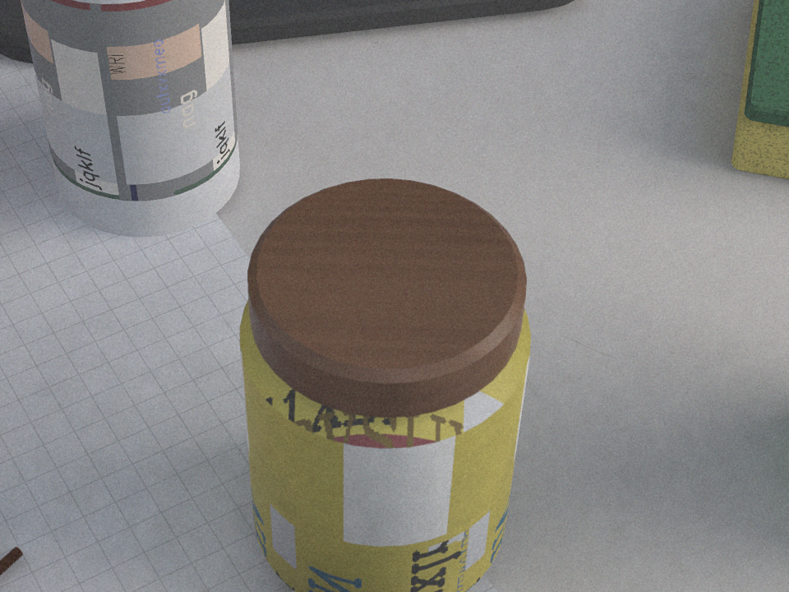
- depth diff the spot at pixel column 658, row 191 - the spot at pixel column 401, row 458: 162 mm
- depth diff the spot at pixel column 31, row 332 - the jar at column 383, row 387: 126 mm
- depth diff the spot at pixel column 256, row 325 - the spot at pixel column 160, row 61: -93 mm
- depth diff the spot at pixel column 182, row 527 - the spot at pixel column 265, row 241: 62 mm
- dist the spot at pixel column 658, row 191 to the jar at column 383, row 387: 201 mm
